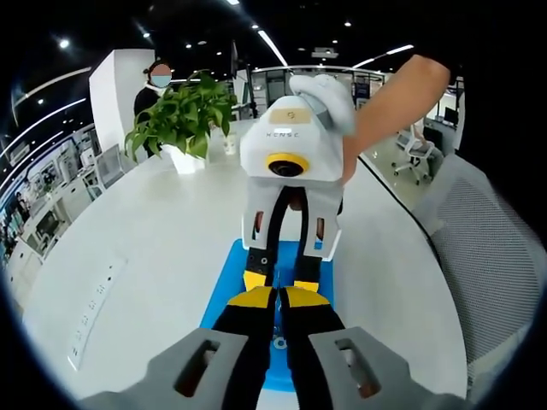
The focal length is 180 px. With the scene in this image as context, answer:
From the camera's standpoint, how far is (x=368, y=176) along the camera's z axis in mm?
450

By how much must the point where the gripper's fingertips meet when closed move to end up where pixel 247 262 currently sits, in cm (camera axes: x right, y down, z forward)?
(-2.9, -0.8, 3.7)

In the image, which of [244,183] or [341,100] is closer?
[341,100]

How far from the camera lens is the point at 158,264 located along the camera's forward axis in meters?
0.255

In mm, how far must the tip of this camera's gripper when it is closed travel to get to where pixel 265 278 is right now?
33

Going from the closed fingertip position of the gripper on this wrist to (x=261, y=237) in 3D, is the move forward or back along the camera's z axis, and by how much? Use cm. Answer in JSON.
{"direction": "forward", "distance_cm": 4.0}

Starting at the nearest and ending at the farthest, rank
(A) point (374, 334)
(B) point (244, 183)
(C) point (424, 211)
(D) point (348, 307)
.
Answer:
1. (A) point (374, 334)
2. (D) point (348, 307)
3. (C) point (424, 211)
4. (B) point (244, 183)

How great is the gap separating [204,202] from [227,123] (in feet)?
1.004

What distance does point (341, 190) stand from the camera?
14.8 centimetres

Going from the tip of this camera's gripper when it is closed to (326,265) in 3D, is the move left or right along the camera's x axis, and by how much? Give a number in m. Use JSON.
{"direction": "right", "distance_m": 0.054}

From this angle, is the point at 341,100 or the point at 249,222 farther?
the point at 249,222

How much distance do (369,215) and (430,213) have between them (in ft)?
0.468

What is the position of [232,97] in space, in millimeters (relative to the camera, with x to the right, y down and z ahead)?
(-147, -362, 517)

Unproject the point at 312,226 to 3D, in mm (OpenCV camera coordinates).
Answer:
(30, 18, 148)

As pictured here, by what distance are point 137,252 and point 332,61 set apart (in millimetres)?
6540

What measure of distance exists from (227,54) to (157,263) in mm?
5539

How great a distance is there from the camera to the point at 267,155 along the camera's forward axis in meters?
0.107

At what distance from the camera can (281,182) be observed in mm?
151

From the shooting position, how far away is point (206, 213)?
370mm

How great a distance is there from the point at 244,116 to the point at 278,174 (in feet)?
6.833

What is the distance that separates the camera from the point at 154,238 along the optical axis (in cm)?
31.1

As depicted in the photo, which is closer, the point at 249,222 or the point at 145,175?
the point at 249,222

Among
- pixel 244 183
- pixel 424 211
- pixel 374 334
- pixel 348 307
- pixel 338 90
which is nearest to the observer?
pixel 338 90

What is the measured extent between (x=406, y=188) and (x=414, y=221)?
198.3 centimetres

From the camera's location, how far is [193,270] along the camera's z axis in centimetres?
24.7

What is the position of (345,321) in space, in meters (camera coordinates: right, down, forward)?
(0.081, 0.136, 0.168)

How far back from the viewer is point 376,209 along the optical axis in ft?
1.081
